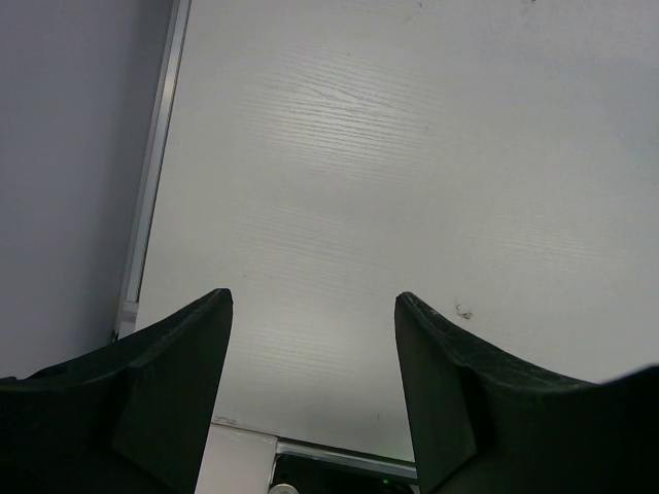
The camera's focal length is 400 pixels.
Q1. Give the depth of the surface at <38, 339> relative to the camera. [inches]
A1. 11.5 inches

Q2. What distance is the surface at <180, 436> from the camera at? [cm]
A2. 10.1 centimetres

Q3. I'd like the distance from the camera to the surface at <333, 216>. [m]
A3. 0.343 metres

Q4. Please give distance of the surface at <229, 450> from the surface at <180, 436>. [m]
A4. 0.283 metres

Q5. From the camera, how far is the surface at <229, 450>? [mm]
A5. 349 millimetres

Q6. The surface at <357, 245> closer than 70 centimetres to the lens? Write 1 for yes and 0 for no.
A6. 1

